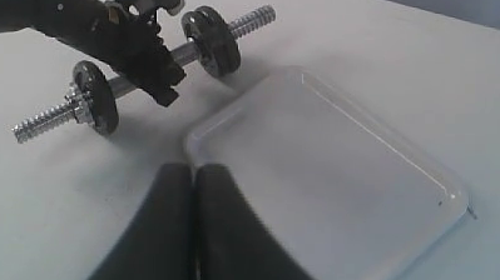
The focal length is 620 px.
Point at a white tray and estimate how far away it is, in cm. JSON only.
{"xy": [350, 198], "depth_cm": 65.2}
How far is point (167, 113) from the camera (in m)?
0.77
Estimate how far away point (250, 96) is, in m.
0.77
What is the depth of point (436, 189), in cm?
64.6
